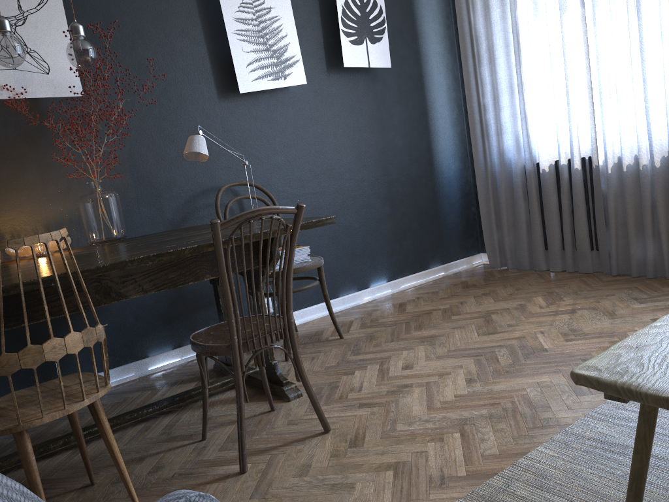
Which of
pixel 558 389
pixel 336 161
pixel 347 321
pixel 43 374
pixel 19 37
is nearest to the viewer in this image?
pixel 558 389

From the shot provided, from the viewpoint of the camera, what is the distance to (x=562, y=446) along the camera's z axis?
1.69m

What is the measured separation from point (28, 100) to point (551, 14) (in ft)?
9.85

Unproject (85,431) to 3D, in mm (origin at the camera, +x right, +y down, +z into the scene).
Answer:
(-956, 657, 2228)

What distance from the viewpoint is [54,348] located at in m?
1.52

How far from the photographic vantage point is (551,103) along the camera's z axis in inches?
147

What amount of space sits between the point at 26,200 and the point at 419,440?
210cm

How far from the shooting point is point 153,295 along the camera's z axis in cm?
308

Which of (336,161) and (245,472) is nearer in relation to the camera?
(245,472)

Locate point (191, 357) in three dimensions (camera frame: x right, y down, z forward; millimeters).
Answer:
(-783, 532, 3178)

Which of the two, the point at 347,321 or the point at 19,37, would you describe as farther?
the point at 347,321

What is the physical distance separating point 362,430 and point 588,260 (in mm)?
2366

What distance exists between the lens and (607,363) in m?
0.86

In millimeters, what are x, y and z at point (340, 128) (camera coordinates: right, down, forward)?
(36, -858, 3774)

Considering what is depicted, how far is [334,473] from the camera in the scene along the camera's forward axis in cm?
175

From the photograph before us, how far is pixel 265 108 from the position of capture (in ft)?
11.3

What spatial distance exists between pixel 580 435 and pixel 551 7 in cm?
283

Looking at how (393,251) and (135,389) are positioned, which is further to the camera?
(393,251)

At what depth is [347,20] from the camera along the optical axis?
3.65 meters

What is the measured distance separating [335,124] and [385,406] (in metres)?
2.14

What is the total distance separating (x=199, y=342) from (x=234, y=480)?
0.45 m

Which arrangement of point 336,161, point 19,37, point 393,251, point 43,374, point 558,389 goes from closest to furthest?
point 558,389 < point 19,37 < point 43,374 < point 336,161 < point 393,251

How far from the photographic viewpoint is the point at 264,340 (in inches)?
74.4
